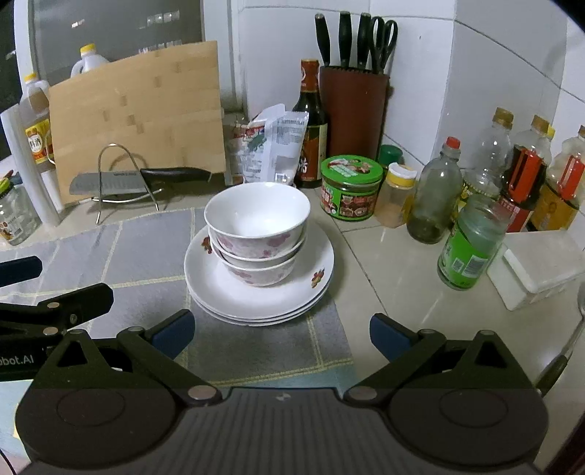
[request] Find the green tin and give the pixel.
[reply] (x=350, y=186)
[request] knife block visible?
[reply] Yep.
